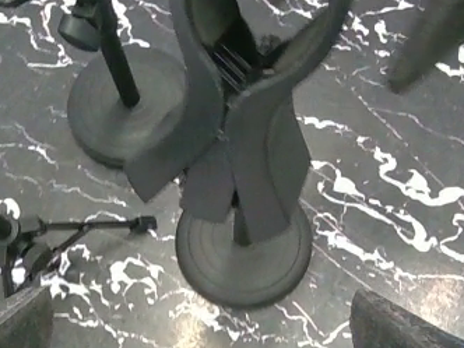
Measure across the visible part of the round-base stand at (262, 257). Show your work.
Actual size ≈ 10.6 cm
Opposite edges: (178, 262), (311, 255)
Size in the image = √((311 - 178)² + (262 - 255)²) = 133 px
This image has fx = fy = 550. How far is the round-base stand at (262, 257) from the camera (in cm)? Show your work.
Distance from the camera = focal length × actual size / size in the image = 550 × 10.6 / 133 = 43.8 cm
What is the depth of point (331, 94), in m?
0.484
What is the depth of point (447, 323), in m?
0.428
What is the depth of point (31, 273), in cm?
36.5
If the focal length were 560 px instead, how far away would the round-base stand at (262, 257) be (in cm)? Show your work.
Distance from the camera = focal length × actual size / size in the image = 560 × 10.6 / 133 = 44.6 cm
